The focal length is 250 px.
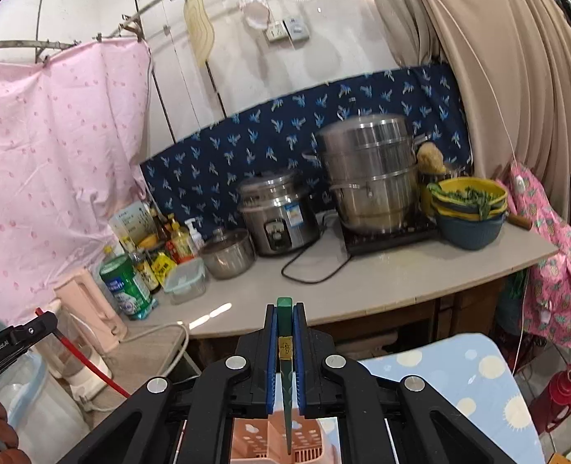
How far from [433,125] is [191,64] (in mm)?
1072

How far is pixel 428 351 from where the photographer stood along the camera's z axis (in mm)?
374

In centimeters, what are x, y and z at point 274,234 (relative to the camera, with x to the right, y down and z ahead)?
(-3.5, 0.6, 79.1)

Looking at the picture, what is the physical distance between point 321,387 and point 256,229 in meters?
0.76

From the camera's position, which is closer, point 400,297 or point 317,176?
point 400,297

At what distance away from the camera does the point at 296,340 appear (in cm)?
9.1

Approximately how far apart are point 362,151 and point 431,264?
13.11 inches

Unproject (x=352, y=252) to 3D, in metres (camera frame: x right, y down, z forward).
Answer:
(0.190, 0.057, 0.703)

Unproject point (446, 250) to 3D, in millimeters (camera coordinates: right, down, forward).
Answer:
(439, 42, 591)

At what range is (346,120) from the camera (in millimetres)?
630

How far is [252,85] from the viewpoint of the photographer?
975 mm

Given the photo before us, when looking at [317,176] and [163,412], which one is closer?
[163,412]

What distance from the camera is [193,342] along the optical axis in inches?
26.32

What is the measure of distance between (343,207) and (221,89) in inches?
30.68

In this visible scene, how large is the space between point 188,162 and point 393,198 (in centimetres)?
84.4

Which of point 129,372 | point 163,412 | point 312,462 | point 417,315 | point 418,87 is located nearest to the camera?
point 163,412

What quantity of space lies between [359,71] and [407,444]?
1.18 meters

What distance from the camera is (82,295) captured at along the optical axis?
0.50m

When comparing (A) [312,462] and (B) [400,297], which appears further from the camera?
(B) [400,297]

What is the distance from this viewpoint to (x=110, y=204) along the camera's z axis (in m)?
0.89

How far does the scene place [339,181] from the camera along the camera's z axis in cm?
67.8

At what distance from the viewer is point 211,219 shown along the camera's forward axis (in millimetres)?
1177

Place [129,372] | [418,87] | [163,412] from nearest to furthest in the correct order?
[163,412]
[129,372]
[418,87]
